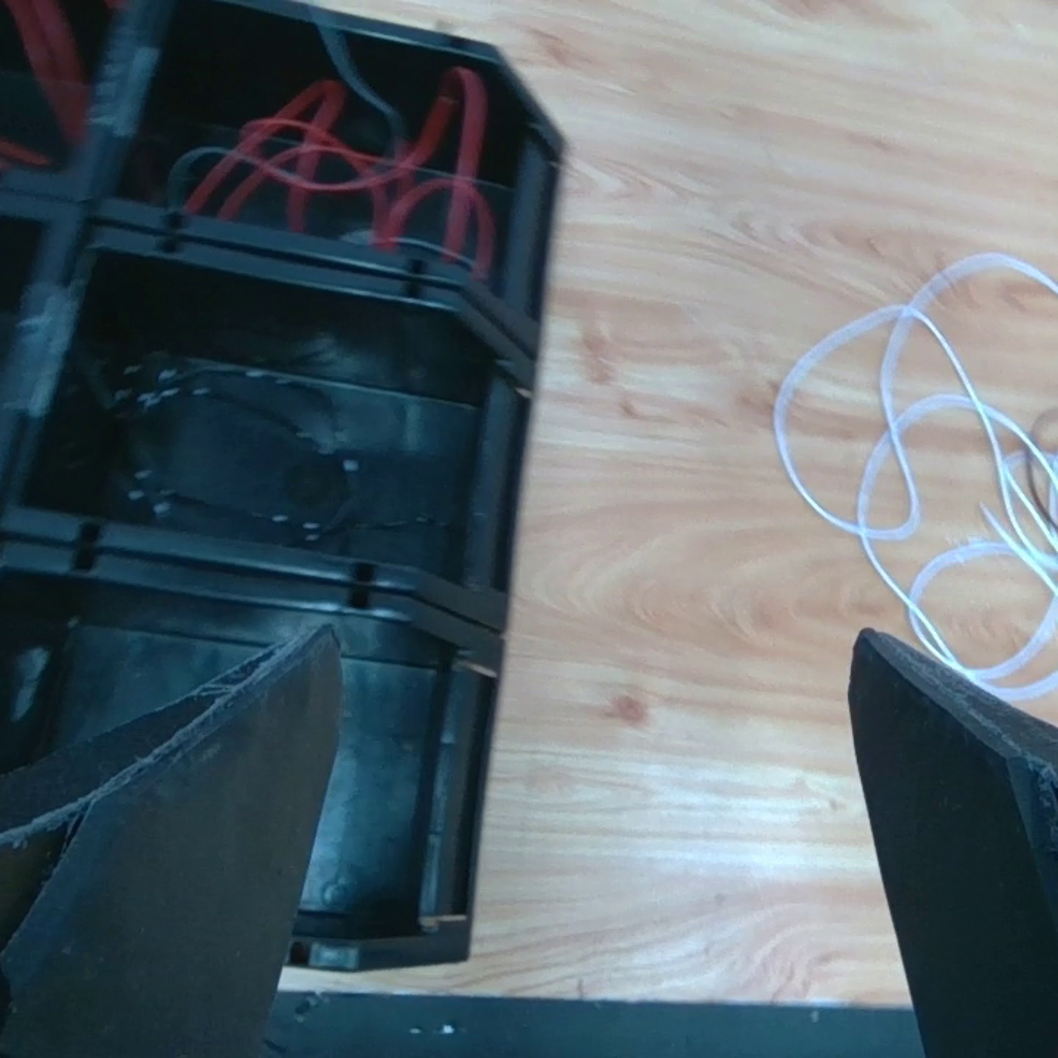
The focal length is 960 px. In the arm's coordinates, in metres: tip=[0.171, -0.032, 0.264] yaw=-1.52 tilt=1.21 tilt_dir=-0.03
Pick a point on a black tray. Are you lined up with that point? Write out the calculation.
Black tray: at (113, 629)
Going straight down, the gripper lands at: (476, 775)
Offset right in the picture ~ -0.143 m
Offset up in the picture ~ 0.054 m
Picture right, in the arm's axes = (cos(yaw), sin(yaw)) = (cos(-1.52), sin(-1.52)) = (0.051, -0.999)
Picture up, in the arm's axes = (-sin(yaw), cos(yaw)) = (0.999, 0.051)
Move = offset right * picture right + offset up * picture up = -0.143 * (0.051, -0.999) + 0.054 * (0.999, 0.051) = (0.047, 0.146) m
New position = tip + move = (0.171, -0.032) + (0.047, 0.146) = (0.218, 0.114) m
Length of the move = sqrt(0.047**2 + 0.146**2) = 0.153 m
Lined up (within 0.02 m)? 0.153 >= 0.02, so no
